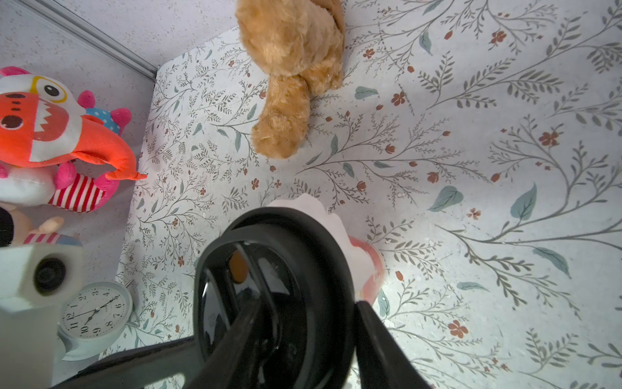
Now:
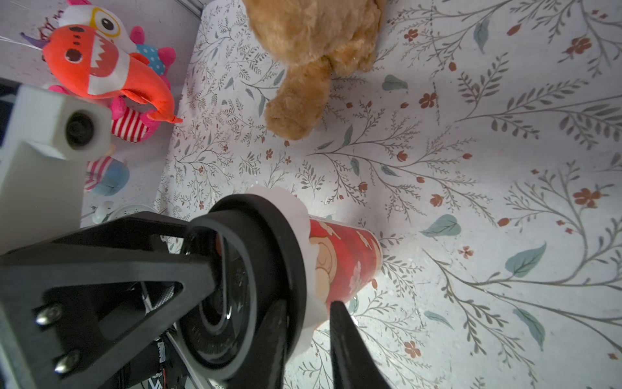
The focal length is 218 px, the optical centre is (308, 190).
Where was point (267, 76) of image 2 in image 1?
[239, 113]
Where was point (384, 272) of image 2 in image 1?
[406, 260]
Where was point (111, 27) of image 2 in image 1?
[56, 93]
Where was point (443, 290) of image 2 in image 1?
[467, 256]
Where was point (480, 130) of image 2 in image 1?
[449, 111]
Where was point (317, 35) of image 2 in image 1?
[307, 43]
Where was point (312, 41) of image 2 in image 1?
[304, 49]
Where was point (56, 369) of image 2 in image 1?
out of view
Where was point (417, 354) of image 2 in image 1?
[464, 332]
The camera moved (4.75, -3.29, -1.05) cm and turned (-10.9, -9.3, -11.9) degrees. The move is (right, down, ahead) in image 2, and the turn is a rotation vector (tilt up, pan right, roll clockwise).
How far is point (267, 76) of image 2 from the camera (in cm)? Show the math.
Same point in image 1: (239, 113)
Lens distortion: small, but non-square pixels can throw off triangulation
Depth by eye ≈ 39.7 cm
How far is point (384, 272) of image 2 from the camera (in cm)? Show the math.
Same point in image 1: (406, 260)
Lens distortion: small
Corrected for the turn = (406, 260) rotated by (10.9, 9.3, 11.9) degrees = (432, 243)
Shift in x = 432 − 384 = 48 px
Pixels from centre = 432 − 308 = 124 px
Depth = (focal length × move right − pixels from centre × move ahead) / shift = (218 × 4.75 − 124 × (-1.05)) / 48 = (1035.5 − (-130.2)) / 48 = 1165.7 / 48 = 24.3 cm
